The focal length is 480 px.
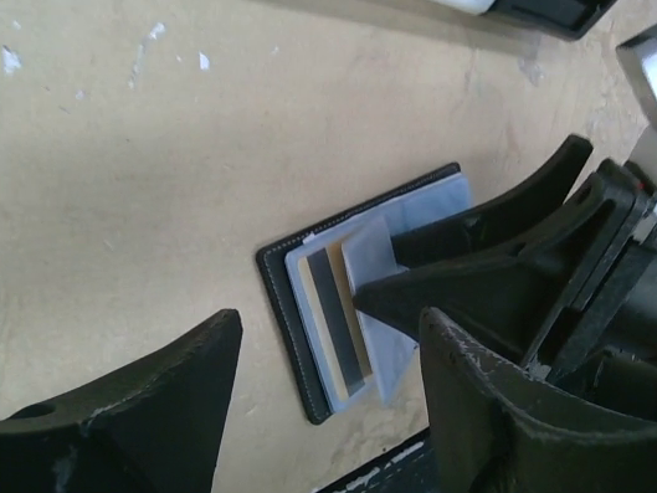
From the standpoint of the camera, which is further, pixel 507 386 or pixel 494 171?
pixel 494 171

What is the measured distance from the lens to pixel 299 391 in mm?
258

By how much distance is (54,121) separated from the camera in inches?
7.12

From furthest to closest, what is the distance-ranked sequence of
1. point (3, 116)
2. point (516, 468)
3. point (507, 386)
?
1. point (3, 116)
2. point (507, 386)
3. point (516, 468)

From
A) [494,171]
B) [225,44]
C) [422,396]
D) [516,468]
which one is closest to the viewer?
[516,468]

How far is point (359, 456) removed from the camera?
11.53 inches

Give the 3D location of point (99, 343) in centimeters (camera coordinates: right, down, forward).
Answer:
(-9.1, 3.9, 19.8)

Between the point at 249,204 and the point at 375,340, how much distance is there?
10.1cm

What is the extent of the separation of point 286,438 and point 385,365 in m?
0.07

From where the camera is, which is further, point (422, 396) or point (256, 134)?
point (422, 396)

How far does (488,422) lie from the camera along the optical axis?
0.07 meters

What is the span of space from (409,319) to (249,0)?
165mm

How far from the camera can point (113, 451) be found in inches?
2.70

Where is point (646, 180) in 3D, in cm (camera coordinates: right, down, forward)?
(13.2, -2.7, 19.1)

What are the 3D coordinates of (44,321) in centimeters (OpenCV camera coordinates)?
(-10.6, 2.8, 18.6)

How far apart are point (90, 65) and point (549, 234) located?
0.612 ft

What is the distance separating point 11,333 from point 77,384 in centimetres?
3.1

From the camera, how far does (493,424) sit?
0.07 metres

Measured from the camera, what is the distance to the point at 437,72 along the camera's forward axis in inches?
11.92

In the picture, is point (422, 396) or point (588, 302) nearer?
point (588, 302)

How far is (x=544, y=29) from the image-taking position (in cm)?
32.3

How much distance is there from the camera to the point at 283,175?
0.24 metres

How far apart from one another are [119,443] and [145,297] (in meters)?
0.14
